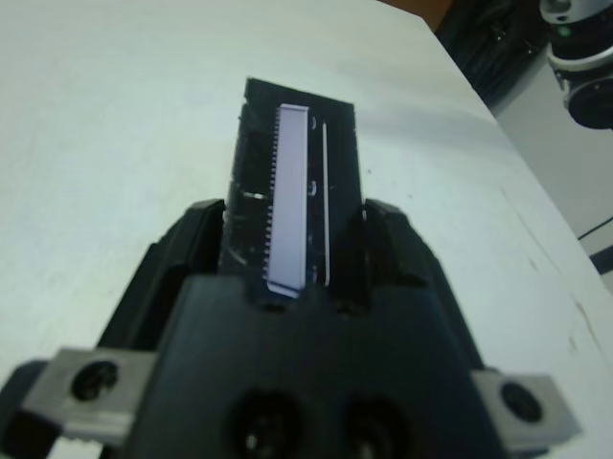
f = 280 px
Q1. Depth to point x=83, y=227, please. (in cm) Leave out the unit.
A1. 11.3

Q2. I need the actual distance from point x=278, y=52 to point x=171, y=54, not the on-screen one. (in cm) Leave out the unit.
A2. 9.8

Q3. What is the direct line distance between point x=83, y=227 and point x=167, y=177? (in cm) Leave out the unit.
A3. 4.3

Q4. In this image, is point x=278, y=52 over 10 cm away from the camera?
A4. Yes.

